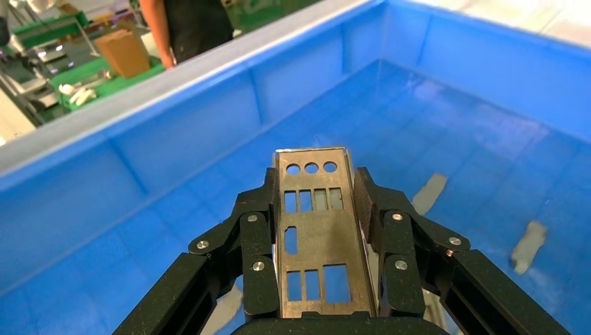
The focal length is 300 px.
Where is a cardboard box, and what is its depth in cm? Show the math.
Position in the image: (124, 52)
Opposite edges: (108, 64), (138, 43)
Size in the image = √((138 − 108)² + (64 − 43)²) = 37 px
Actual size ≈ 23.5 cm
Depth = focal length × actual size / size in the image = 300 × 23.5 / 37 = 190.5 cm
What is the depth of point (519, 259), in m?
0.199
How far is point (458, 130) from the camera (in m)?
0.283
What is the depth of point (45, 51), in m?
2.106
